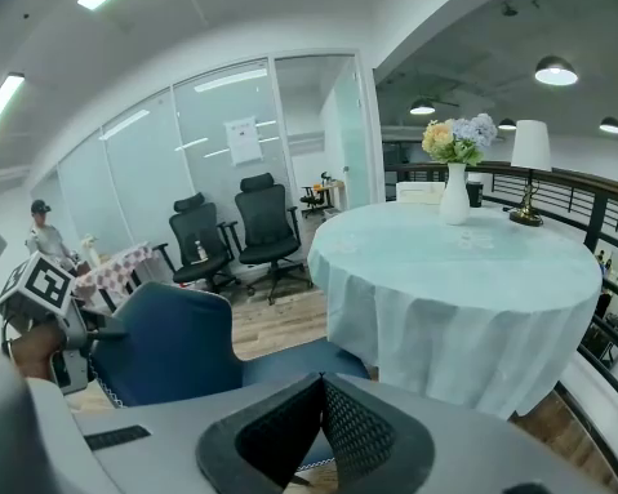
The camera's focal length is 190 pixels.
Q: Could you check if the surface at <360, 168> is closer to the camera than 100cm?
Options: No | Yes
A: No
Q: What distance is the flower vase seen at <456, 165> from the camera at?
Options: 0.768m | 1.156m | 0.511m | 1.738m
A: 0.511m
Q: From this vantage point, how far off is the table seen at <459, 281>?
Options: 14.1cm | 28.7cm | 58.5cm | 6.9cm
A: 28.7cm
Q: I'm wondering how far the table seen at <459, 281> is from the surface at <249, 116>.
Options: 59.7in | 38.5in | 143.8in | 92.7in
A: 92.7in
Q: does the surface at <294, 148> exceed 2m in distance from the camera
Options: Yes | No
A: Yes
